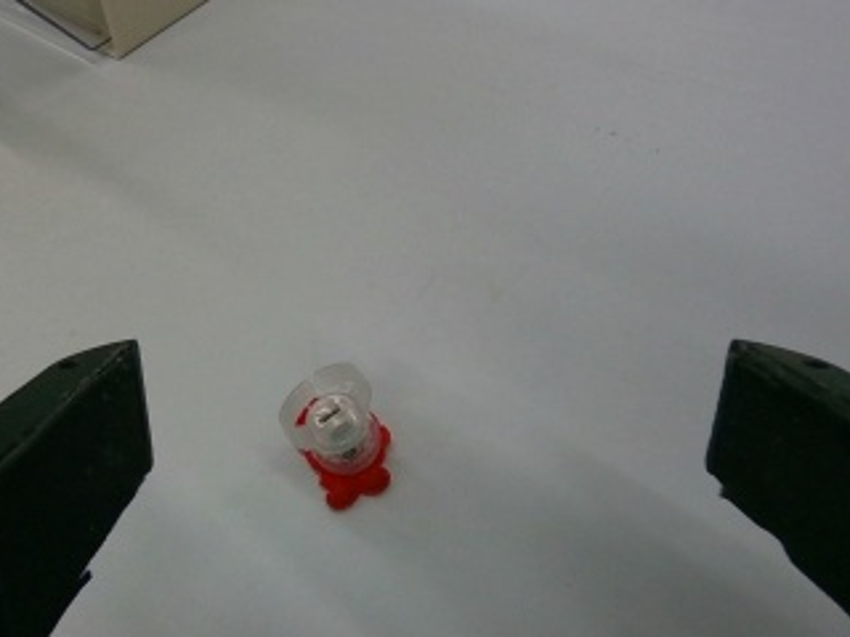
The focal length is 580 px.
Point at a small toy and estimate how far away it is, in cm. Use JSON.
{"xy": [338, 431], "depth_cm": 12.7}
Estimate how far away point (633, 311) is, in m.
0.145
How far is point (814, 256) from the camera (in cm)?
14.6
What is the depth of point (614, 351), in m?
0.140
